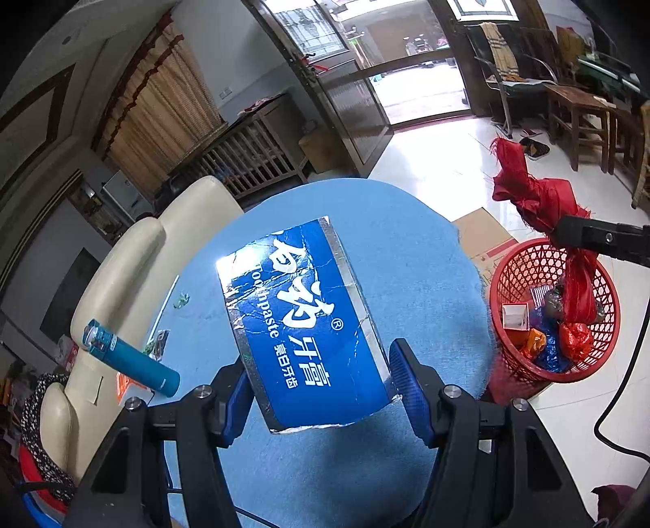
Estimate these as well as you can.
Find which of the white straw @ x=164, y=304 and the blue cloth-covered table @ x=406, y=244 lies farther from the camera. It would be the white straw.
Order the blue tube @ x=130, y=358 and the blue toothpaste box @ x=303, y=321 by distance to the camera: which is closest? The blue toothpaste box, by the look of it.
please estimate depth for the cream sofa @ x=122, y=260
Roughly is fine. Depth: 62 cm.
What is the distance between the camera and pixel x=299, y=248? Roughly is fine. Maybe 10 cm.
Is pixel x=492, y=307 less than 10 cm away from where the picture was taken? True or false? False
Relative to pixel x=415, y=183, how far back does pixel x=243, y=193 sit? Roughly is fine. Pixel x=243, y=193 is 92 cm farther back.
